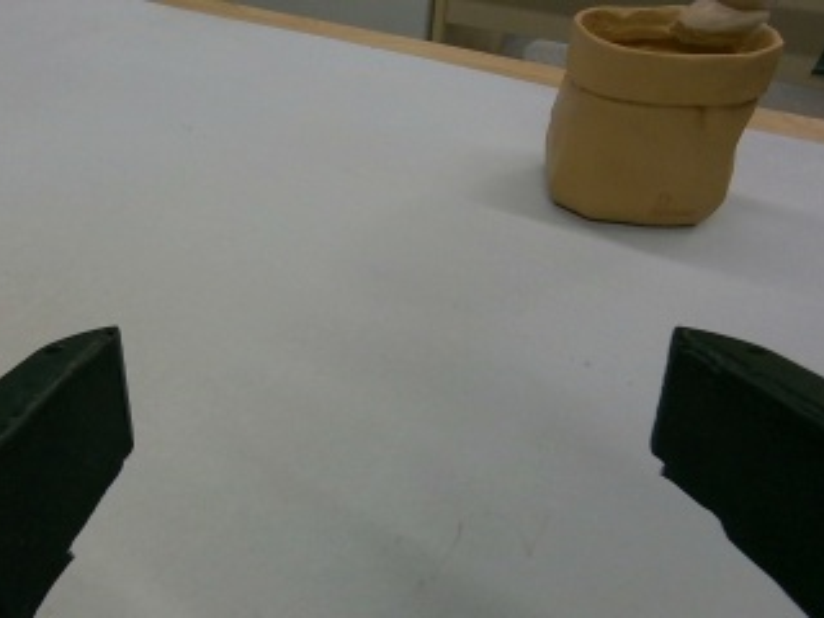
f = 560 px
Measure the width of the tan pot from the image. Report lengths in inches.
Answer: 2.8 inches wide.
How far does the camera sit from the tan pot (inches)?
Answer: Depth: 8.4 inches.
